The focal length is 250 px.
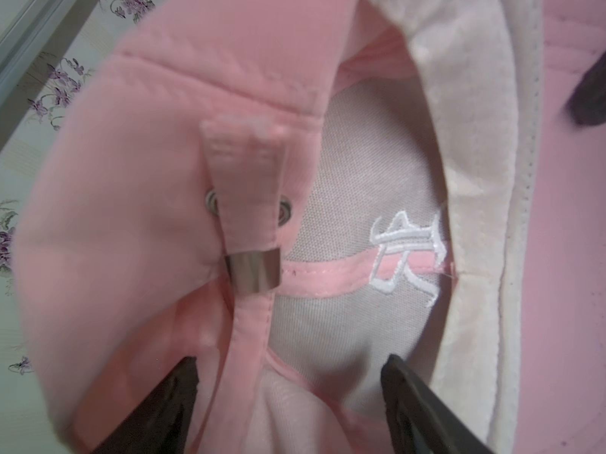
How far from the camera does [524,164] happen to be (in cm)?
9.3

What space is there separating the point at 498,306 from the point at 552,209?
40 millimetres

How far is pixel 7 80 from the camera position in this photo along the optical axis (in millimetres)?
294

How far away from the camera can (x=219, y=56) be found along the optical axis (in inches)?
2.24

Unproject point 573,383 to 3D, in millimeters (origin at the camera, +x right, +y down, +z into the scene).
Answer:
(108, 59, 109)

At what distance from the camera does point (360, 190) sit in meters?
0.101

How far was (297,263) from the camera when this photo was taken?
103 millimetres

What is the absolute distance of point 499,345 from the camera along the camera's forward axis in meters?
0.109

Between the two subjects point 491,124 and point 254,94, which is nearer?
point 254,94

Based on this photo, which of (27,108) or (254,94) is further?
(27,108)

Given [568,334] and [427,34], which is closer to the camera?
[427,34]

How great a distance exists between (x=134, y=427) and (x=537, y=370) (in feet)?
0.459

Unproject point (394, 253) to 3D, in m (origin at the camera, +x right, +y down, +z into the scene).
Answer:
(0.038, 0.010, 0.108)

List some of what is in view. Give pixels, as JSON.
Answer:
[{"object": "pink back strap", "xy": [246, 168]}, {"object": "small silver metal buckle", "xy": [251, 273]}]

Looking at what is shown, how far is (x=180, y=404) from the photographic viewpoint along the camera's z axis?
7.9 centimetres

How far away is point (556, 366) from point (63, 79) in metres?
0.603

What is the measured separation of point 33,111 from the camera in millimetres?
348

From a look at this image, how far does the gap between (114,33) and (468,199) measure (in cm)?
59.4
